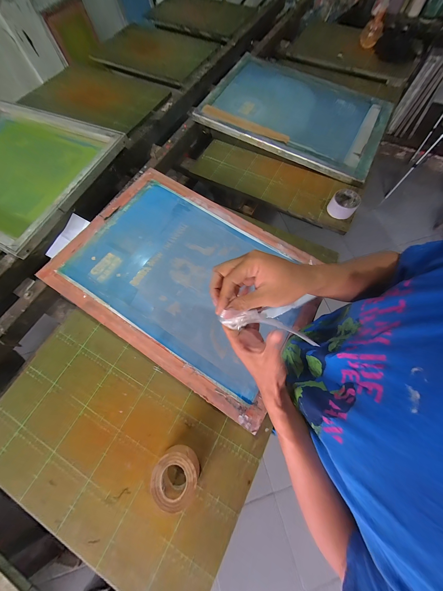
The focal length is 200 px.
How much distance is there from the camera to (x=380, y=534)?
0.167 meters

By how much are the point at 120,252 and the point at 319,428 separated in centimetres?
58.1

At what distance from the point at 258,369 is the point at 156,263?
0.401 m

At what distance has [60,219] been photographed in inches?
24.30

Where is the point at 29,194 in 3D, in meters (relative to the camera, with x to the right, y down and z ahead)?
(-0.638, -0.334, 0.669)

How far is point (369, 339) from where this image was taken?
0.762 feet

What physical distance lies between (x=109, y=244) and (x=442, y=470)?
26.99 inches

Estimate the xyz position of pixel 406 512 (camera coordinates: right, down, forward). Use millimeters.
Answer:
(138, 161, 149)

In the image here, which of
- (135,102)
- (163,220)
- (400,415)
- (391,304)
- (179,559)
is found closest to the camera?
(400,415)

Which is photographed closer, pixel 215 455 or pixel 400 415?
pixel 400 415

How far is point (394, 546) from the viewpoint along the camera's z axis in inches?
6.08

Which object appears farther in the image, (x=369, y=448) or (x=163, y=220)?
(x=163, y=220)

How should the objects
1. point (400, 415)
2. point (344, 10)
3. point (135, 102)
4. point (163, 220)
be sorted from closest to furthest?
point (400, 415), point (163, 220), point (135, 102), point (344, 10)

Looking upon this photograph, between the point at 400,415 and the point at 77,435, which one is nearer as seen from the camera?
the point at 400,415

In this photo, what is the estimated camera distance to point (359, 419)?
20.1 centimetres

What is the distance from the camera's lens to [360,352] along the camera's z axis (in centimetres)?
23.2

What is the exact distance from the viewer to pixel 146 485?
1.363 ft

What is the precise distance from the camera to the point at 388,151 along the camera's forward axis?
194.1cm

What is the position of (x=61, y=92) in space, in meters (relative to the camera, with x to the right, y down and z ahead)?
(-0.807, -1.022, 1.016)

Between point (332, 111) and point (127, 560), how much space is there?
4.784 feet

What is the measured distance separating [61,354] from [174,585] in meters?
0.522

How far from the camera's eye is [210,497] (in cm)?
41.2

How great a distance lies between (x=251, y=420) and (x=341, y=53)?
164.5 centimetres
